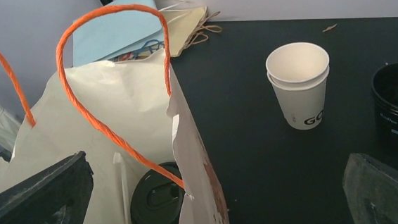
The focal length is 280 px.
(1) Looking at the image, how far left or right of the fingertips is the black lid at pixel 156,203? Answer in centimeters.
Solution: From here, 6.5 cm to the left.
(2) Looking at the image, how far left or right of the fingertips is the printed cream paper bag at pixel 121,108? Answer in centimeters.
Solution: From here, 10.3 cm to the left.
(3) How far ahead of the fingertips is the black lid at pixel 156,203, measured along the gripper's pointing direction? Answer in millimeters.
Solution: Approximately 140 mm.
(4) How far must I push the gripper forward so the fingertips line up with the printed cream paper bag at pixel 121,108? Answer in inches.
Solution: The printed cream paper bag at pixel 121,108: 7.1 in.
